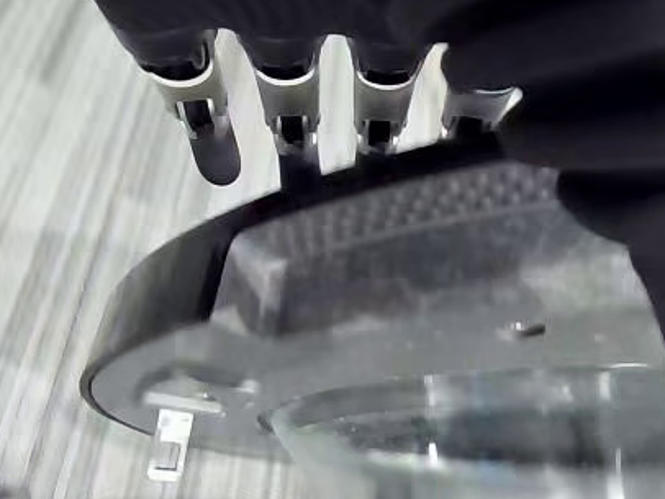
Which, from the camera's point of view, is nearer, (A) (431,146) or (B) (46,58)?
(A) (431,146)

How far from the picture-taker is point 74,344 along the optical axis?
57.3cm

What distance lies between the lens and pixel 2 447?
1.708 feet

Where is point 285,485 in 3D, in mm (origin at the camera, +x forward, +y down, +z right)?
(616, 293, -57)

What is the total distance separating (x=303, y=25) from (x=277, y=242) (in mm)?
121

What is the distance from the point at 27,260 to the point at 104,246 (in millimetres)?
74

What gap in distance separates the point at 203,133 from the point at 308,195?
0.04 m

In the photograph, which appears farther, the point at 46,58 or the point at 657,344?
the point at 46,58

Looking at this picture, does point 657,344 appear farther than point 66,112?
No

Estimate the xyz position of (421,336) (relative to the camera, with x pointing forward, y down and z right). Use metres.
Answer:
(0.204, 0.037, 0.037)

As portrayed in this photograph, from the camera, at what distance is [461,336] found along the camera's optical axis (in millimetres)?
201

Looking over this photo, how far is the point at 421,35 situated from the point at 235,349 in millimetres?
176

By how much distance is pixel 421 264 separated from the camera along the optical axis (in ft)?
0.61

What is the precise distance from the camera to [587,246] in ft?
0.54

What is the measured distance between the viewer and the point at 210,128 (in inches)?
6.71

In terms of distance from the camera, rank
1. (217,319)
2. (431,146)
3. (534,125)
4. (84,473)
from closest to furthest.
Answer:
(534,125), (431,146), (217,319), (84,473)

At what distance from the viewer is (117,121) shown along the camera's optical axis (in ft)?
2.26

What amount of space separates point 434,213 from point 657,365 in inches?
4.53

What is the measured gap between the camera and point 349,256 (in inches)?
7.45

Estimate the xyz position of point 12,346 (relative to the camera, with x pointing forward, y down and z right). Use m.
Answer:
(0.552, 0.100, -0.324)

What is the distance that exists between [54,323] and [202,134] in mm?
489

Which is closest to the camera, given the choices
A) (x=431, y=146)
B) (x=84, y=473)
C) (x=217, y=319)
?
(x=431, y=146)

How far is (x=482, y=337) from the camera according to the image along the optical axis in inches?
7.86
